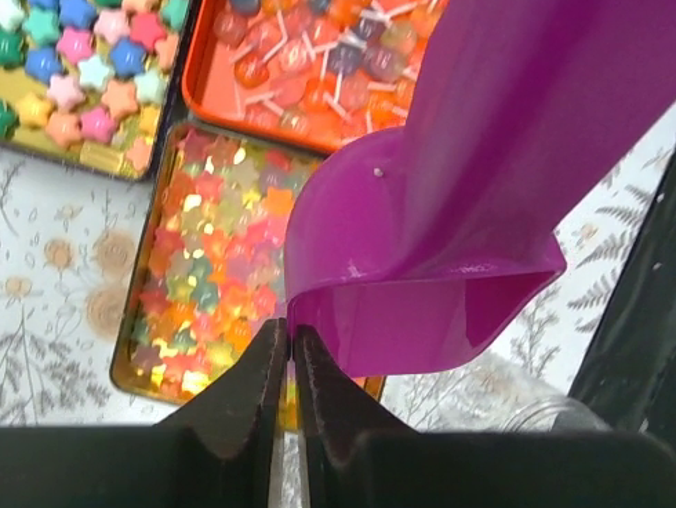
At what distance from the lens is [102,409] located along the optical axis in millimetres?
370

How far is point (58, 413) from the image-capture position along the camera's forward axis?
36.6cm

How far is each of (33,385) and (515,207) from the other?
37.8cm

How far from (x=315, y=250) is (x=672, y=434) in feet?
1.417

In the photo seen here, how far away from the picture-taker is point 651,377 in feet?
1.403

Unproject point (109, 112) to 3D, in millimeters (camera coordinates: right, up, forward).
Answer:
(-150, 93, 346)

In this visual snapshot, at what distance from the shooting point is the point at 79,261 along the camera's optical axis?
1.184 feet

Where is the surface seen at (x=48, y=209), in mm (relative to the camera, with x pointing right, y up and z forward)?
(-198, 31, 356)

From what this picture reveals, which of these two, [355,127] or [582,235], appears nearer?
[355,127]

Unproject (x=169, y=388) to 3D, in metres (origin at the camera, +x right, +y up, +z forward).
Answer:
(-0.114, -0.091, 0.355)

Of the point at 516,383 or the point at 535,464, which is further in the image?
the point at 516,383

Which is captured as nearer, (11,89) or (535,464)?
(535,464)

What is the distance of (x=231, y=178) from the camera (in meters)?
0.357

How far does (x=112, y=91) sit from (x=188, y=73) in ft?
0.198

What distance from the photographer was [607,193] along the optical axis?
1.348ft

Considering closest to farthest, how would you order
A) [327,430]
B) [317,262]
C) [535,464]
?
[535,464]
[327,430]
[317,262]

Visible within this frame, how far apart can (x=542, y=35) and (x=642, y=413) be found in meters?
0.448

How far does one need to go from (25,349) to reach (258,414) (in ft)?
1.147

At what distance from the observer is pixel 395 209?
11.3cm

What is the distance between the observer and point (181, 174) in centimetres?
35.2

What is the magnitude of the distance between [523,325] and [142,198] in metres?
0.289

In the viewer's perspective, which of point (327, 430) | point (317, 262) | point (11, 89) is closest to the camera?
point (327, 430)

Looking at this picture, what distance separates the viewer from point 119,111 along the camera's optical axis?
13.41 inches
